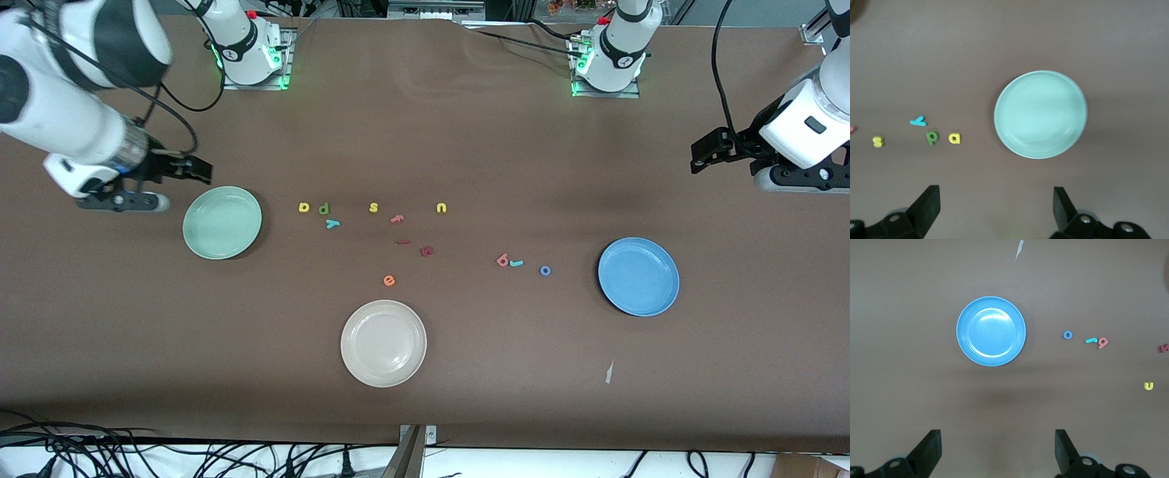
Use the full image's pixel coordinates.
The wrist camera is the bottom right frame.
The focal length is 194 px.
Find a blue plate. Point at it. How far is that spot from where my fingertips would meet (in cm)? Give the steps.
Where the fingertips would meet: pixel (999, 433), depth ~ 16.4 cm
Blue plate: pixel (991, 331), depth ~ 56.6 cm
Forward = object depth - fingertip depth = 56.6 - 16.4 = 40.2 cm
Right of the fingertips ~ -4.6 cm
Down from the fingertips ~ -14.8 cm
Straight-line distance = sqrt(forward**2 + right**2 + down**2) = sqrt(40.2**2 + (-4.6)**2 + (-14.8)**2) = 43.1 cm
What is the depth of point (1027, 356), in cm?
58.4
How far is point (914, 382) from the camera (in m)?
0.60
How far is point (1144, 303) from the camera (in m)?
0.56
